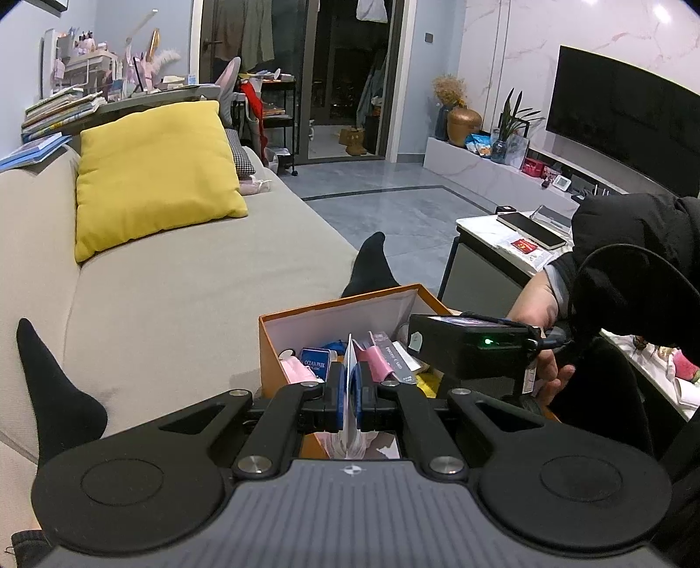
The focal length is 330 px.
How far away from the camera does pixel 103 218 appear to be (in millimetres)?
570

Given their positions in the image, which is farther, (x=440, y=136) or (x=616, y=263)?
(x=440, y=136)

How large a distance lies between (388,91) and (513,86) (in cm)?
109.5

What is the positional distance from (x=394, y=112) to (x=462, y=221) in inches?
82.24

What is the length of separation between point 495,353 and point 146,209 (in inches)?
29.03

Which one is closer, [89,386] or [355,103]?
[89,386]

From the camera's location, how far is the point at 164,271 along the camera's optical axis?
0.542 m

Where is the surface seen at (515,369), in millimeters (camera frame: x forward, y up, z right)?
(169, -45, 93)

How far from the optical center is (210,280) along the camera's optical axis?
534 millimetres

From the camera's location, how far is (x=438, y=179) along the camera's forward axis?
2.493 meters

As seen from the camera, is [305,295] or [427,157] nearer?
[305,295]

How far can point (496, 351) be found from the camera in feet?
0.543

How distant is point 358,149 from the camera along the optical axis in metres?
2.899

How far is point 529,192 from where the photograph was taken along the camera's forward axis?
6.278 ft

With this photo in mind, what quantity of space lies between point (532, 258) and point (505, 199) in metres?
1.615

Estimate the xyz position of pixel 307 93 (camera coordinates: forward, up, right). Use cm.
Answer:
(212.2, 148.9, -34.7)

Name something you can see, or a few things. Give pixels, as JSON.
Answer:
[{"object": "thin white tube", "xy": [350, 393]}]

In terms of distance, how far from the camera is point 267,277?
22.11 inches
